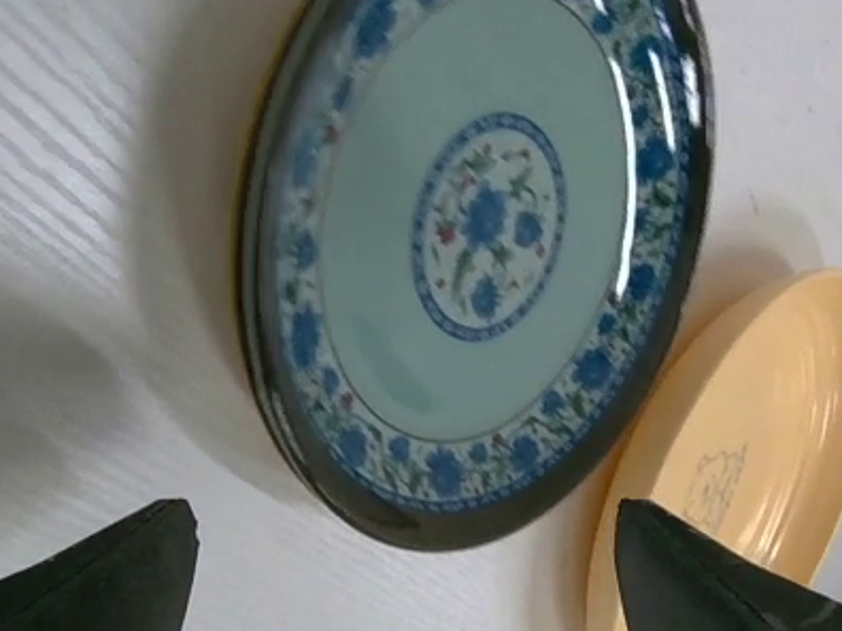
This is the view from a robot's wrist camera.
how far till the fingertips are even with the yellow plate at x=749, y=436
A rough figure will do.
Approximately 5 inches.

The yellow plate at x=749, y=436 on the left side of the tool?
No.

